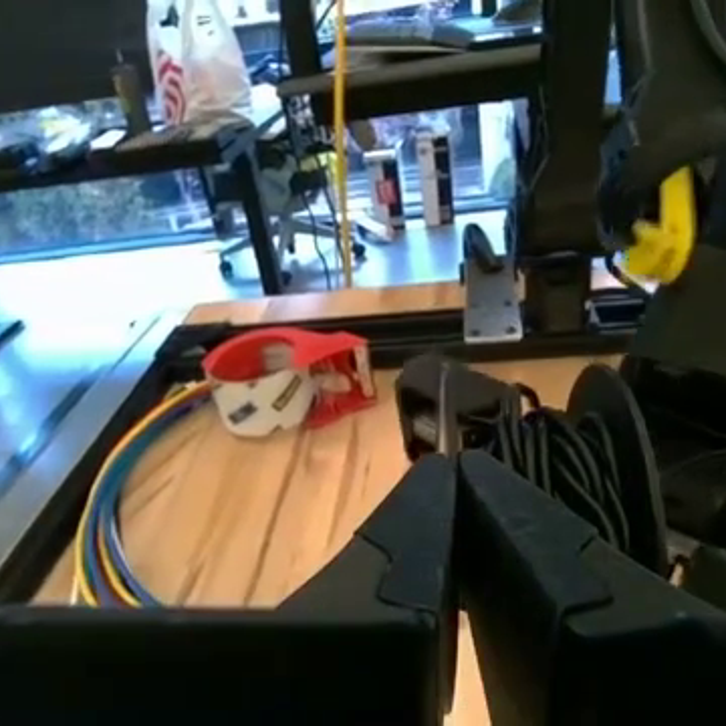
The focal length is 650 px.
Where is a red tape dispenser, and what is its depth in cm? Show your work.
Location: (287, 374)
Edges: (213, 391), (368, 364)
Apparent size = √((368 - 213)² + (391 - 364)²) = 157 px
Real size ≈ 12.4 cm
Distance from the camera = focal length · real size / apparent size = 650 · 12.4 / 157 = 51.3 cm
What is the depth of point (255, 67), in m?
2.385
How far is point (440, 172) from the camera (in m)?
3.170
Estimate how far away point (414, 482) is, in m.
0.087
